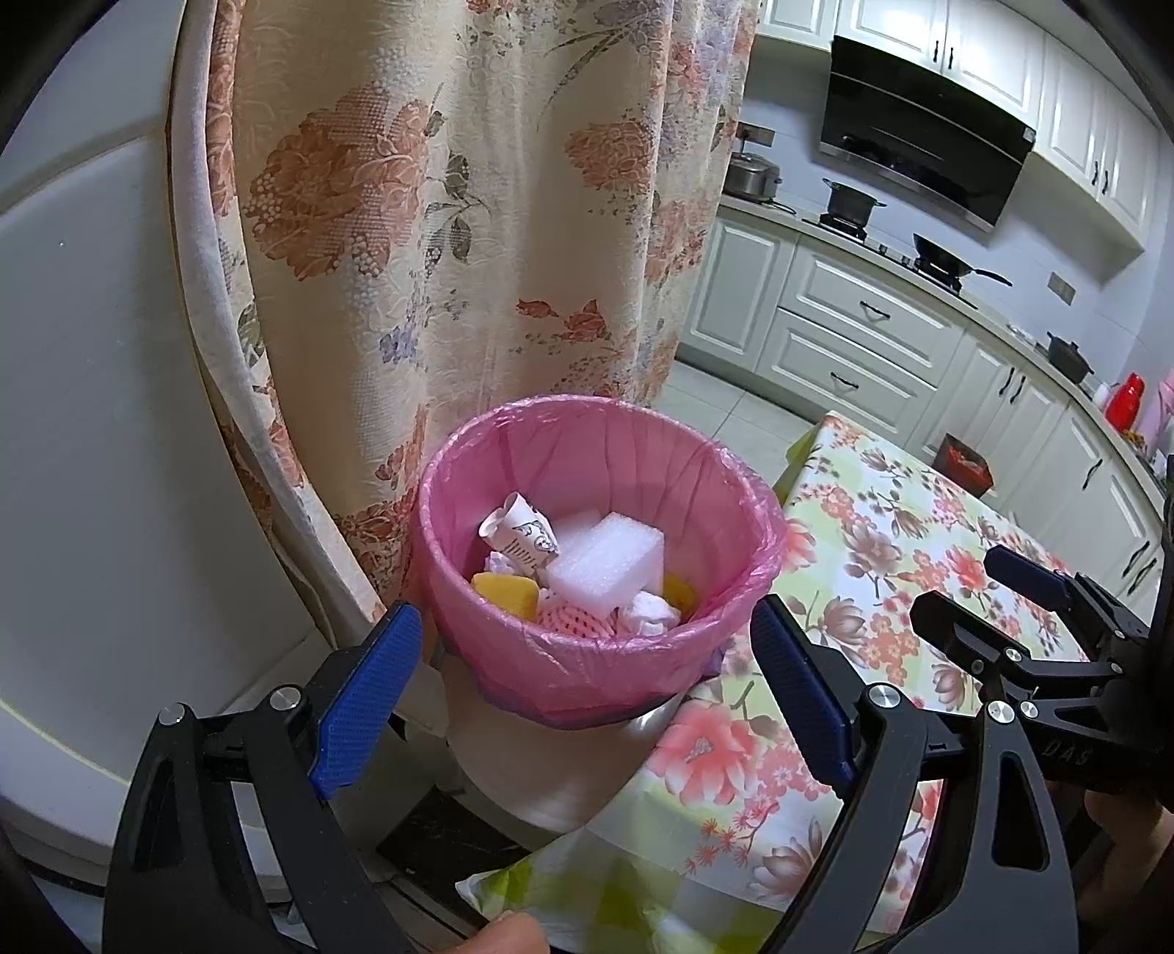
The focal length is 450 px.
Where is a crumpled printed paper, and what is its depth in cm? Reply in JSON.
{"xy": [517, 535], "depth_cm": 37.3}
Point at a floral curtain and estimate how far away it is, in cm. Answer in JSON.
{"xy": [456, 219], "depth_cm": 24.9}
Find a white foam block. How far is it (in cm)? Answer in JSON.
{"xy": [604, 561], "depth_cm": 32.2}
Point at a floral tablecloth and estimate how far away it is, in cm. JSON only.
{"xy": [880, 587], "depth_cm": 36.8}
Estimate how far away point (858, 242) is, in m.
1.330
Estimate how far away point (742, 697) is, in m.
0.281
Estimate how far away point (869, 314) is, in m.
1.401
